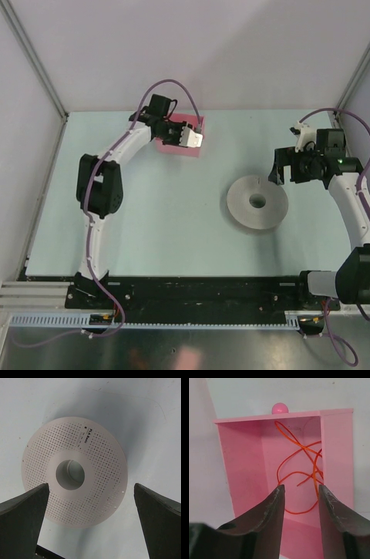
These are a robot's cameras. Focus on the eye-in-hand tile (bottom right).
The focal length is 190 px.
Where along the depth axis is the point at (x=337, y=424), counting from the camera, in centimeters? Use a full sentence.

The point at (x=337, y=424) lies at roughly 17.3 centimeters from the camera.

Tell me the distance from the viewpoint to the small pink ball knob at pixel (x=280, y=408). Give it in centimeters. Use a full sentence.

Measured from the camera, the small pink ball knob at pixel (x=280, y=408) is 21.4 centimeters away.

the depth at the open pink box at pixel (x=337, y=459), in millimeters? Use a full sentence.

The open pink box at pixel (x=337, y=459) is at a depth of 180 millimeters.

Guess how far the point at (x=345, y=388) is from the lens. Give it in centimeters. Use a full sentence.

From the viewpoint of this photo, the point at (x=345, y=388) is 19.8 centimeters away.

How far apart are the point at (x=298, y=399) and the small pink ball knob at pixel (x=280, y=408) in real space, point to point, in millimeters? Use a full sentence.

In the real scene, the point at (x=298, y=399) and the small pink ball knob at pixel (x=280, y=408) are separated by 41 millimeters, point to point.

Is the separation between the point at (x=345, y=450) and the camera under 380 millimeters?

Yes.

